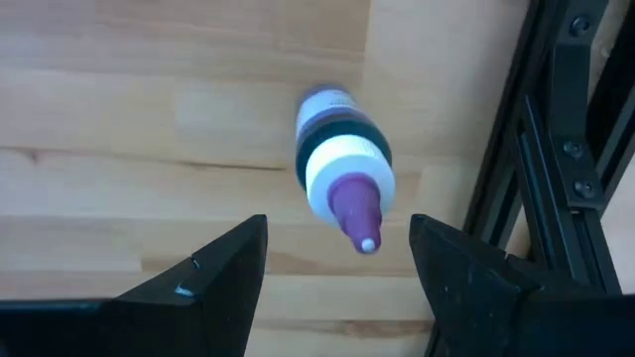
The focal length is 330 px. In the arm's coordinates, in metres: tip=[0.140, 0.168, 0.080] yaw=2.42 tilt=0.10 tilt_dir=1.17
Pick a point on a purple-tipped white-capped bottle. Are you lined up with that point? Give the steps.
Purple-tipped white-capped bottle: at (340, 171)
Going straight down, the gripper lands at: (329, 140)
Error right in the picture: about -0.003 m
Error up in the picture: about 0.025 m, after correcting for the viewing angle (in raw pixels, the point is below the landing spot)
Picture right, in the arm's axes = (cos(yaw), sin(yaw)) = (cos(2.42), sin(2.42)) = (-0.751, 0.661)
Picture up, in the arm's axes = (-sin(yaw), cos(yaw)) = (-0.661, -0.751)
Move = error right * picture right + error up * picture up = -0.003 * (-0.751, 0.661) + 0.025 * (-0.661, -0.751) = (-0.014, -0.021) m
Target = tip + move = (0.140, 0.168) + (-0.014, -0.021) = (0.126, 0.147) m
Distance to move = sqrt((-0.014)^2 + (-0.021)^2) = 0.025 m
Lined up (within 0.02 m)? 0.025 >= 0.02, so no
